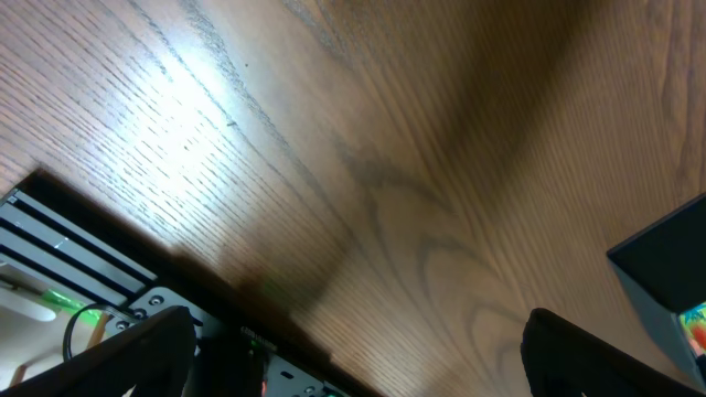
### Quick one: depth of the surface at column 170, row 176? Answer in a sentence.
The surface at column 170, row 176 is at a depth of 24.8 cm.

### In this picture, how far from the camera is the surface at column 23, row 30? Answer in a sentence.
The z-distance from the camera to the surface at column 23, row 30 is 19.1 cm.

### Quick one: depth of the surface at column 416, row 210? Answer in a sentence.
The depth of the surface at column 416, row 210 is 29.9 cm.

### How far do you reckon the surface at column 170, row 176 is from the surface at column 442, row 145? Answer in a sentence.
Taking depth into account, the surface at column 170, row 176 and the surface at column 442, row 145 are 19.8 cm apart.

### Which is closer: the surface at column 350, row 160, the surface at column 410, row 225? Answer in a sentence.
Comparing the surface at column 350, row 160 and the surface at column 410, row 225, the smaller distance from the camera belongs to the surface at column 350, row 160.

